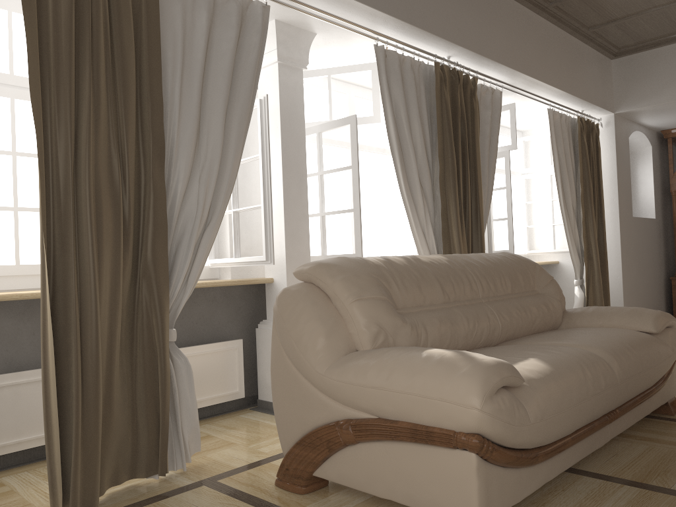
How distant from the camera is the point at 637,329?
9.93ft

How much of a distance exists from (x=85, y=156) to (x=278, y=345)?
3.39ft

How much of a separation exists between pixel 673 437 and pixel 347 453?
167 centimetres

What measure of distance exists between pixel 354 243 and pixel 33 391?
2549 mm

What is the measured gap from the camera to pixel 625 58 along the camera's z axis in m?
5.95

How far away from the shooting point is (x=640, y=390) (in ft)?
8.59

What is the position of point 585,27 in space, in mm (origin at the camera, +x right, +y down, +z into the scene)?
(2208, -2019, 5228)

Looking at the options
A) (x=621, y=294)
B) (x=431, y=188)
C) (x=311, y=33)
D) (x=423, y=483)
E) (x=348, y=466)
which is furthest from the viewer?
(x=621, y=294)

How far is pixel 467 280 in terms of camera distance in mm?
2812

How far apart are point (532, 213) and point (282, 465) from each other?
5.17m

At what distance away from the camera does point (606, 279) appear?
19.2 feet

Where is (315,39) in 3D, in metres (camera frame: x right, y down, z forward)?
(-0.15, -1.36, 3.73)

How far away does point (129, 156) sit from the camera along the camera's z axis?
2.34m

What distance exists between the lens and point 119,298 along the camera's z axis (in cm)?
229

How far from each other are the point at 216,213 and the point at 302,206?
94cm

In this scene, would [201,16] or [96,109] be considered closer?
[96,109]

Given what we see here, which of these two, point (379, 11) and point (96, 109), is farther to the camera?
point (379, 11)

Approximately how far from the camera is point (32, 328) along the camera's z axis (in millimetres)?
2788

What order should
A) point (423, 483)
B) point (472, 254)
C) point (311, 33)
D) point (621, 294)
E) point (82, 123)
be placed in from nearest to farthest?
1. point (423, 483)
2. point (82, 123)
3. point (472, 254)
4. point (311, 33)
5. point (621, 294)

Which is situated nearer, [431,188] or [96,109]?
[96,109]

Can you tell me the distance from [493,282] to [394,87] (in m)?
1.47

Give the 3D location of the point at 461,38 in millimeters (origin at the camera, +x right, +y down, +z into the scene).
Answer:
(832, -1453, 3957)

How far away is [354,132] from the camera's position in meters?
3.64
